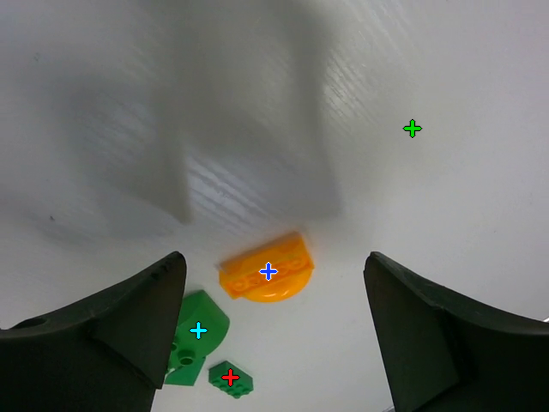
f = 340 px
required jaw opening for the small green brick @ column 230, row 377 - 1.8 cm
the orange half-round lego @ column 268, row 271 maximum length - 4.8 cm
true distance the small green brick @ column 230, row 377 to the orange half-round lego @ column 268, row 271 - 10.2 cm
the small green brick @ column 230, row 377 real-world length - 3.4 cm
